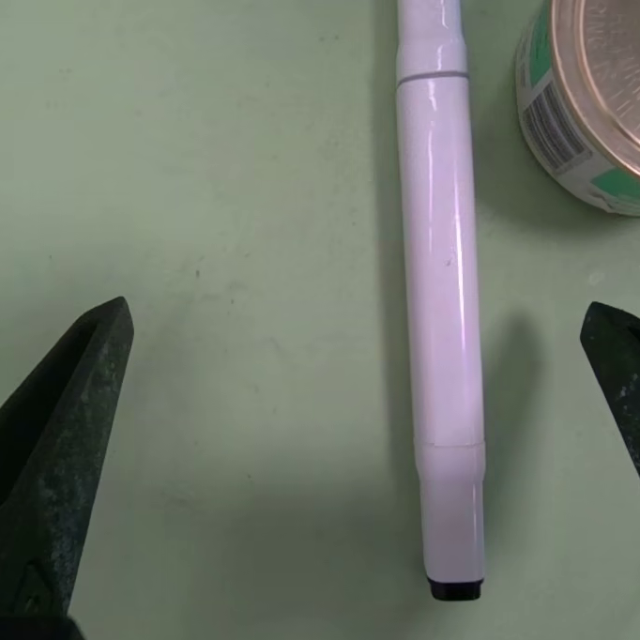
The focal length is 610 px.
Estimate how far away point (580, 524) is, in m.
0.146
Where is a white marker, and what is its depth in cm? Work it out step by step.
Location: (433, 67)
Opposite edges: (407, 301), (476, 297)
Size in pixels = √((476 - 407)² + (301 - 297)²) = 69 px
Physical size ≈ 1.5 cm
Distance = focal length × physical size / size in pixels = 610 × 1.5 / 69 = 13.3 cm
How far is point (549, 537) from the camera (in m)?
0.146
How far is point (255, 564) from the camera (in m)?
0.152
